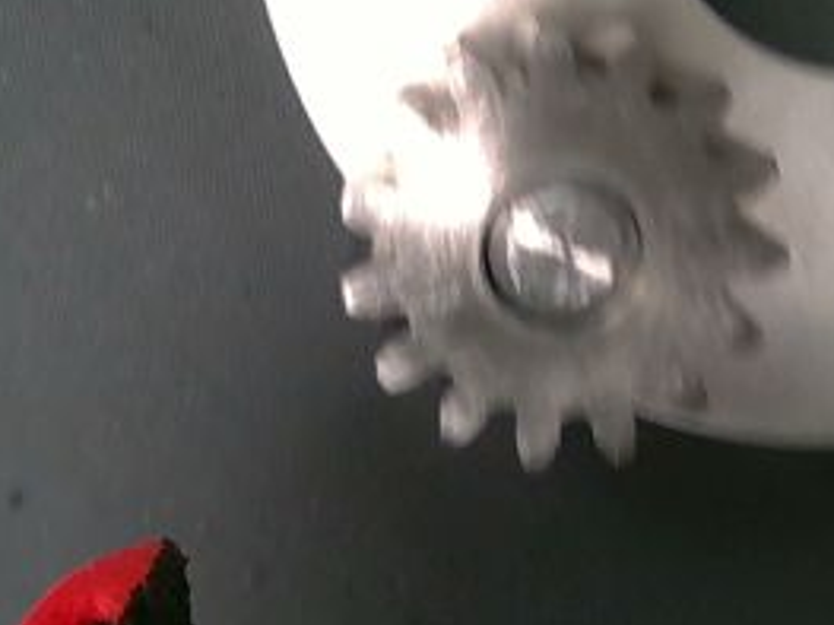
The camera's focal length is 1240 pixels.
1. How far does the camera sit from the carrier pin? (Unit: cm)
11 cm
